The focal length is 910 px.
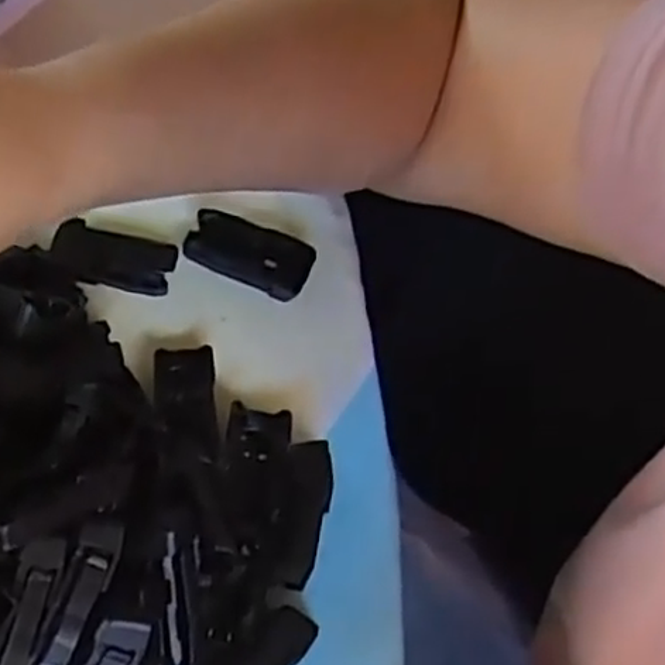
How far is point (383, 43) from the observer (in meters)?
0.313

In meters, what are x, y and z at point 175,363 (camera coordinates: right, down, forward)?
(-0.056, 0.011, 0.322)

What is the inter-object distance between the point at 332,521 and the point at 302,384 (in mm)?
50

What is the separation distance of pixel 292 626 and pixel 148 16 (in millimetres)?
274

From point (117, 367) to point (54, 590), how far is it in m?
0.091

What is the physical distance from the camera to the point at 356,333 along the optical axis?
33.5 centimetres

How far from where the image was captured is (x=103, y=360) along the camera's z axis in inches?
11.85

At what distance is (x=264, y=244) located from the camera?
33.7 cm

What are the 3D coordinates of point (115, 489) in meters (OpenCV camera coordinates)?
(-0.059, 0.042, 0.241)

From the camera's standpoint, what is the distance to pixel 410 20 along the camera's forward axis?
0.322 metres

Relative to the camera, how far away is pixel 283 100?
281mm

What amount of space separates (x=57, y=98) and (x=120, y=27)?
8.38 inches

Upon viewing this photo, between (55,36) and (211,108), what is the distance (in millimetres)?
173

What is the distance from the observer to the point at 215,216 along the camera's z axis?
0.336 metres

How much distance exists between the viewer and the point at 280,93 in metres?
0.279

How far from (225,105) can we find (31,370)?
0.315ft

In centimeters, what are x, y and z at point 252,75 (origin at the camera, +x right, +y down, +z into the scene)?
(-2.4, -7.5, 26.7)

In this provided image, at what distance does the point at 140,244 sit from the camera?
330 millimetres
